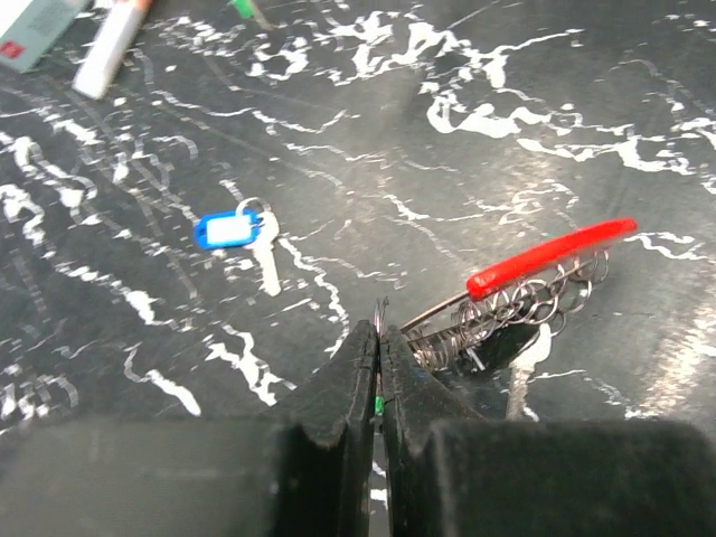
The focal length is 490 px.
The range from the camera to the spot at (x=6, y=229) is 15.4 in.
Between the spot at (x=535, y=225) and the spot at (x=282, y=236), the one closer to the camera is the spot at (x=535, y=225).
In camera coordinates, the spot at (x=149, y=55) has a depth of 14.3 in.
The spot at (x=207, y=252) sits 12.5 in from the camera.
The estimated depth of the spot at (x=165, y=105) from the camera is 13.8 in.
The camera sees the spot at (x=123, y=351) at a depth of 13.0 in.
